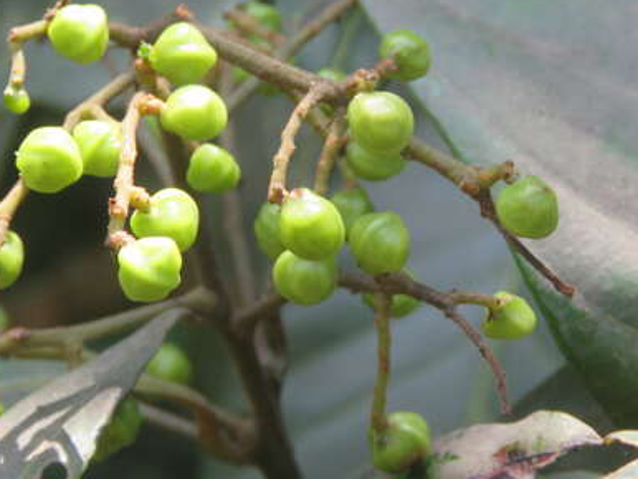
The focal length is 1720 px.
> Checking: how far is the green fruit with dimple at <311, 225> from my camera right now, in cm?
About 19.7 cm.
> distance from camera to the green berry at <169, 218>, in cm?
About 19.9 cm.
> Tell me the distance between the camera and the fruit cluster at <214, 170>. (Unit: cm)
About 21.3 cm.
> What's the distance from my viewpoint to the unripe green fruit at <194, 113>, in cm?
About 20.6 cm.
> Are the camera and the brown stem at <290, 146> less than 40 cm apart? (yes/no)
Yes.
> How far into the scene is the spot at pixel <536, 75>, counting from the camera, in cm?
About 23.5 cm.
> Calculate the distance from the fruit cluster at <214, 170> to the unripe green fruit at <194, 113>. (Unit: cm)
About 1.0 cm.
